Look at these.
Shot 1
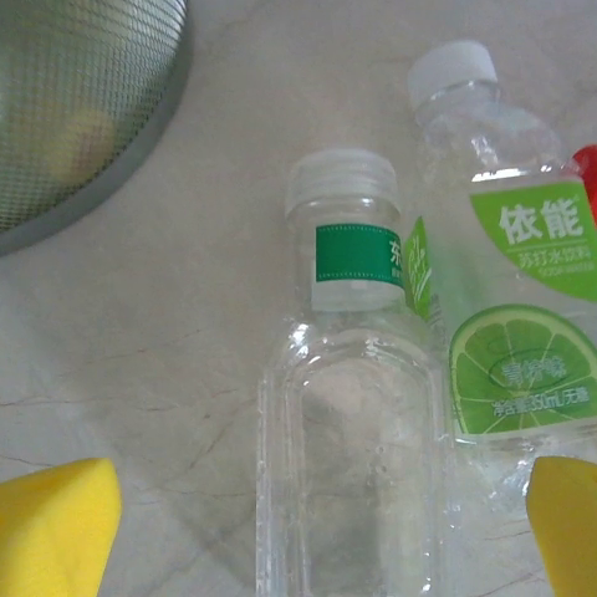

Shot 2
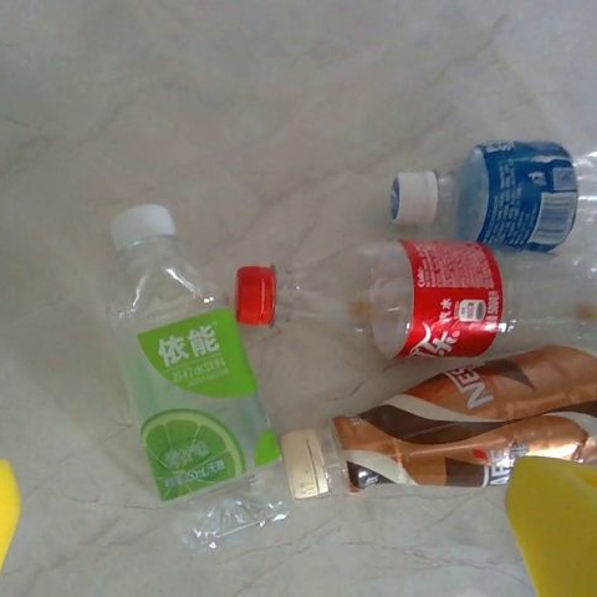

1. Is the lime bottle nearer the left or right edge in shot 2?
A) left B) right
A
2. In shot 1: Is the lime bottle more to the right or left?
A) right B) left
A
